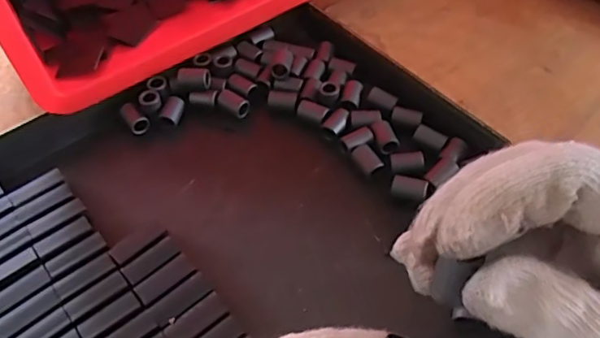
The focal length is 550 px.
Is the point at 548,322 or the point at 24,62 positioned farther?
the point at 24,62

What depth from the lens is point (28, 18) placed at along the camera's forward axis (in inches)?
15.71

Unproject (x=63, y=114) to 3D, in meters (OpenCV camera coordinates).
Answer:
(-0.155, -0.036, 0.359)

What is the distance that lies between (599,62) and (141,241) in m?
0.35

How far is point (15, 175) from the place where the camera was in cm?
34.0

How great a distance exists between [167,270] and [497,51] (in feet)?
0.96

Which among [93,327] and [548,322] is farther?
[93,327]

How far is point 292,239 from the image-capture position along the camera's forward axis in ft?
1.06

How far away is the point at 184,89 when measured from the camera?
379 millimetres

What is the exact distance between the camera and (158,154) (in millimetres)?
366

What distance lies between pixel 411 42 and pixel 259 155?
0.524ft

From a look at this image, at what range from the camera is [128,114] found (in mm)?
373

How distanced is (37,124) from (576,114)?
35.9 cm

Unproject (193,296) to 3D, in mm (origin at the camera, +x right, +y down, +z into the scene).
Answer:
(-57, 68, 290)

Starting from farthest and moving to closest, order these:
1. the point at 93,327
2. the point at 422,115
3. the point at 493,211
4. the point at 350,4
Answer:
the point at 350,4
the point at 422,115
the point at 93,327
the point at 493,211

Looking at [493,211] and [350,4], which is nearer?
[493,211]

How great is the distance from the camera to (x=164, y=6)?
0.41m

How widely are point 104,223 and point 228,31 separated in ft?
0.55

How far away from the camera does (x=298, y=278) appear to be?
0.31 meters

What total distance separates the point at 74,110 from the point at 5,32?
62mm

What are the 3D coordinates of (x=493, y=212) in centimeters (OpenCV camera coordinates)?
(5.7, 1.3, 16.1)

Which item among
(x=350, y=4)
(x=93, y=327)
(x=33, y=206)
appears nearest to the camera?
(x=93, y=327)

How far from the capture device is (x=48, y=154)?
354mm
